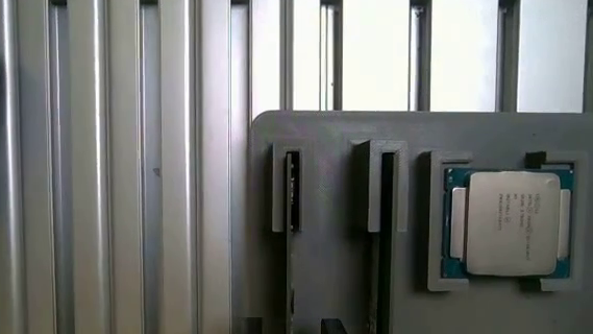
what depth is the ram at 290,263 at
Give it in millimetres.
161 mm

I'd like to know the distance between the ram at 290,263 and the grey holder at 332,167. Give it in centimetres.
4.8 cm

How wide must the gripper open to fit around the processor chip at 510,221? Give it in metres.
0.039 m

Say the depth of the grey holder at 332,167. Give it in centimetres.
17.9 cm

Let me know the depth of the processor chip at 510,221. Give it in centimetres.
16.5 cm

